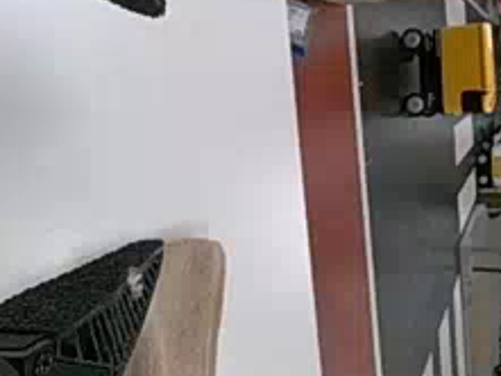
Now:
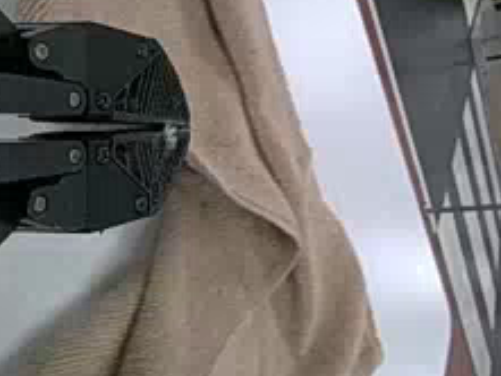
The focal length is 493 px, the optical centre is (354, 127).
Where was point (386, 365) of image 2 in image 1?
out of view
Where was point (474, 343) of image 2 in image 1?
out of view
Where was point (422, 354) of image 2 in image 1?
out of view
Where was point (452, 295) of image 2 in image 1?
out of view
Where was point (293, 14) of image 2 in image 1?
out of view
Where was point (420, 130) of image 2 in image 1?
[391, 344]
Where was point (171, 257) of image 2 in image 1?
out of view
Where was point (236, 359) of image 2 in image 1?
out of view
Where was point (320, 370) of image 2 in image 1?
out of view
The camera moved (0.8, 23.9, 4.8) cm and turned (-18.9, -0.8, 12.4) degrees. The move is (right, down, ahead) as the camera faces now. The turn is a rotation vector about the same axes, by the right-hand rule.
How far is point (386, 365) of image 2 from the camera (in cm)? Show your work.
Match in image 1: out of view, so can't triangulate
Depth ≈ 53.1 cm
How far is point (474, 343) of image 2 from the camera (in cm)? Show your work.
Match in image 1: out of view, so can't triangulate
Depth ≈ 471.8 cm
